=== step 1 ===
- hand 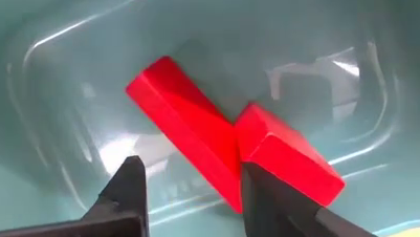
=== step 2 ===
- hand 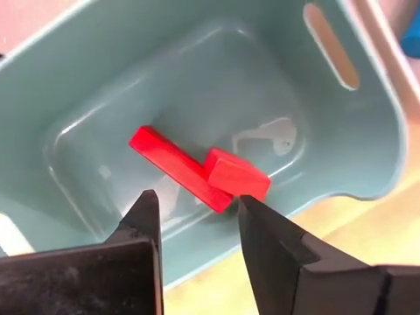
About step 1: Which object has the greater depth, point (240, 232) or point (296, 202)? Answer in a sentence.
Of point (240, 232) and point (296, 202), the camera is farther from point (240, 232).
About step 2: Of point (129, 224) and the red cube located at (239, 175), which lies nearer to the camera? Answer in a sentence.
Of point (129, 224) and the red cube located at (239, 175), the shallower in depth is point (129, 224).
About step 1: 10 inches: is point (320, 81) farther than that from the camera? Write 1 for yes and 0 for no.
0
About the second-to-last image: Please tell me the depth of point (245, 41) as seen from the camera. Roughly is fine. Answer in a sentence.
The depth at point (245, 41) is 6 inches.
